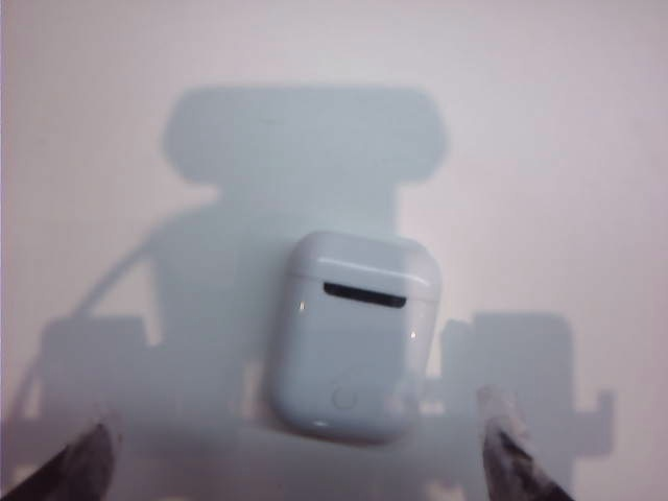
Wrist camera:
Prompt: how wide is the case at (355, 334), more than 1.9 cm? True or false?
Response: True

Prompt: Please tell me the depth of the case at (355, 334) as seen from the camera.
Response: 12.3 cm.

